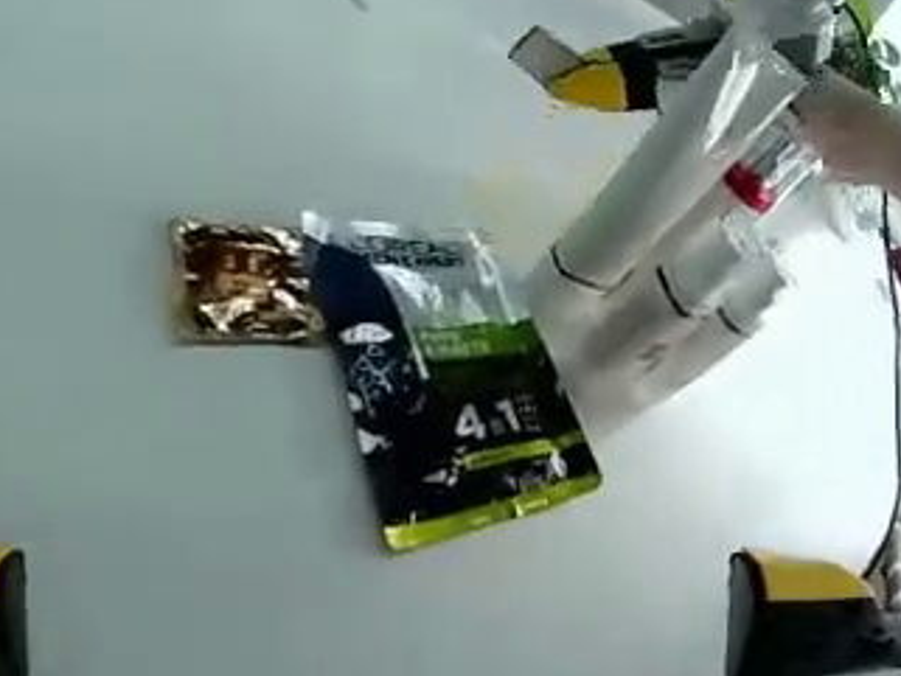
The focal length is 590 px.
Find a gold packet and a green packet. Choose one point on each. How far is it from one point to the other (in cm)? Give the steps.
Gold packet: at (239, 273), depth ~ 25.0 cm
Green packet: at (470, 436), depth ~ 24.7 cm
Gap in the image plane ~ 12.1 cm
Depth gap = 25.0 - 24.7 = 0.3 cm
Distance = sqrt(gap in the image plane**2 + depth gap**2) = sqrt(12.1**2 + 0.3**2) = 12.1 cm
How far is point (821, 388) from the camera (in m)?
0.443
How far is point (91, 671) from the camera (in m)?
0.138
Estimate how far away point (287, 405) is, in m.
0.226
